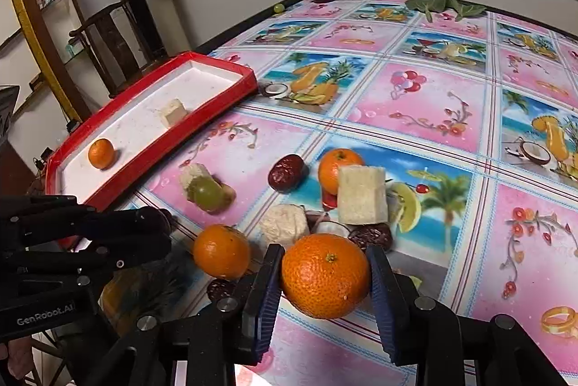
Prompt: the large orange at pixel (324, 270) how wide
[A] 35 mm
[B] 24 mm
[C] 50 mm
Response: A

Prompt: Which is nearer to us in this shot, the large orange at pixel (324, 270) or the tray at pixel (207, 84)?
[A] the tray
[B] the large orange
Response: B

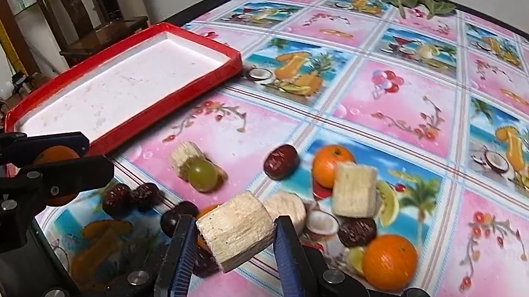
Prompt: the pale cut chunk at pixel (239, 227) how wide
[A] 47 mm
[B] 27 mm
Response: B

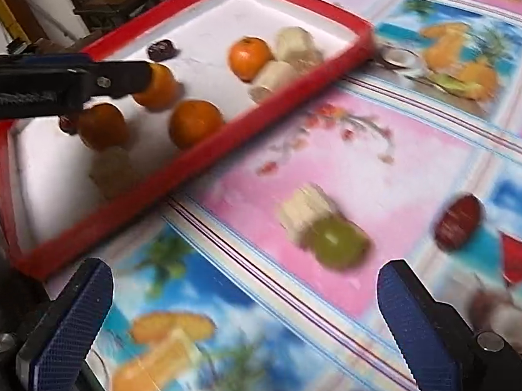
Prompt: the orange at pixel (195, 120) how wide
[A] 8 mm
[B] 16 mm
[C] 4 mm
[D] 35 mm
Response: D

